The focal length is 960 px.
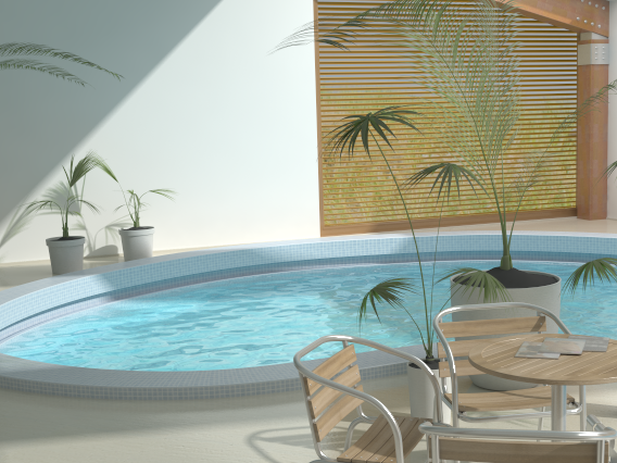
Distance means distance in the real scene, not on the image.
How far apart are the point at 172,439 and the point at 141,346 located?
127 inches

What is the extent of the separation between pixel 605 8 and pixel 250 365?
8554 mm

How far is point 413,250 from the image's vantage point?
1196 centimetres

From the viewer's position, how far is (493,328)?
4.56 m

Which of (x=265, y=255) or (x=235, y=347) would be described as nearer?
(x=235, y=347)

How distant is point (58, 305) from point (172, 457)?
508 cm

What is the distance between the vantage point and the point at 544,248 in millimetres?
11730

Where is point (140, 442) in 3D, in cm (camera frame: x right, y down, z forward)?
(-87, 110, 502)

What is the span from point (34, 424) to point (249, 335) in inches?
127

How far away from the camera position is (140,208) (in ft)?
35.4

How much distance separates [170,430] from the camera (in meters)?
5.18

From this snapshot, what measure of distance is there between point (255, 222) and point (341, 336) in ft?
26.8

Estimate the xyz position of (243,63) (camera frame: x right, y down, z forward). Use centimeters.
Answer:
(-79, -207, 1195)

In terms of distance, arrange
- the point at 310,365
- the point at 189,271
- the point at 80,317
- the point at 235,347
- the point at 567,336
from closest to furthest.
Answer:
the point at 567,336
the point at 310,365
the point at 235,347
the point at 80,317
the point at 189,271

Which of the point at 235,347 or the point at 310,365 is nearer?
the point at 310,365

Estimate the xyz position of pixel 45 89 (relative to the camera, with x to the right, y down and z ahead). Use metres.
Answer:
(-3.01, -1.62, 11.18)

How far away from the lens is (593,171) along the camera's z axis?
44.5 ft

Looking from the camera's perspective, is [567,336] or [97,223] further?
[97,223]

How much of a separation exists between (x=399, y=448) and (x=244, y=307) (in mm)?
6202

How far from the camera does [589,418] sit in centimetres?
447

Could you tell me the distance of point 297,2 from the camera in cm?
1210

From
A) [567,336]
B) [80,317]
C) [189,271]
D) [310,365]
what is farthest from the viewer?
[189,271]

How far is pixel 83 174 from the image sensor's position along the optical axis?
35.0 ft
